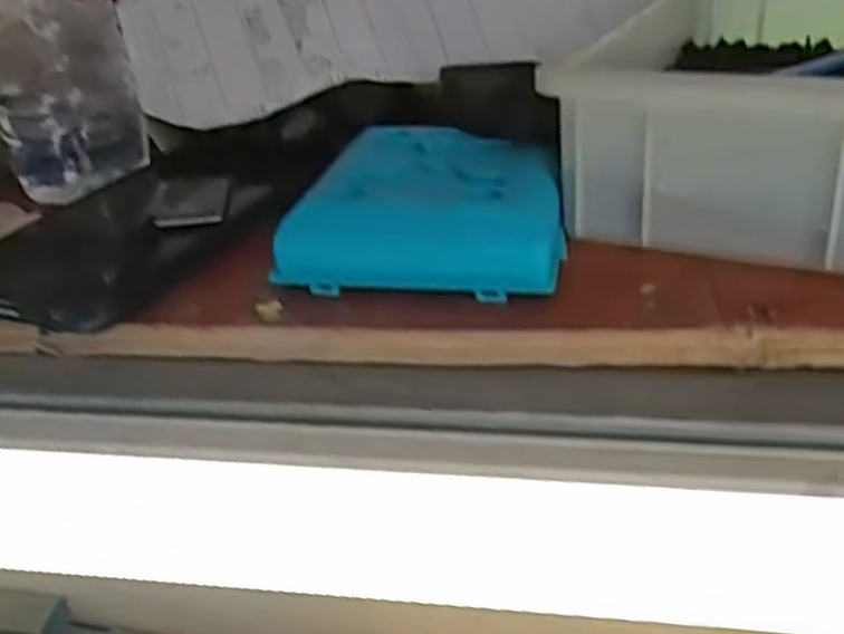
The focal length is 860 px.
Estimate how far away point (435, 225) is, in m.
0.30
